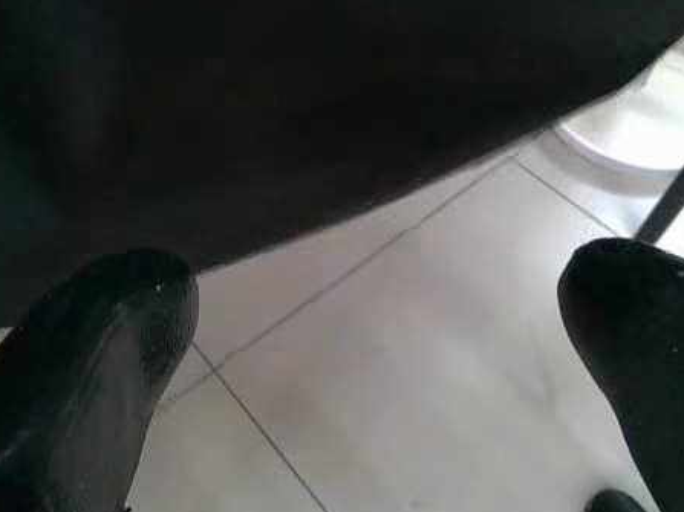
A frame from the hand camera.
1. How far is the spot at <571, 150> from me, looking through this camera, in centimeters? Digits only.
100.5
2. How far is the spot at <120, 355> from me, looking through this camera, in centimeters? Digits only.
7.2
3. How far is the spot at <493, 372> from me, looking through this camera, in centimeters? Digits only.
78.9
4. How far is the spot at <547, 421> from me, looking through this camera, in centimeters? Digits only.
75.0
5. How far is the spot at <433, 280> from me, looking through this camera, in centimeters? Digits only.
86.7
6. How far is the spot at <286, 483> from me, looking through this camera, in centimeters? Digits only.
71.1
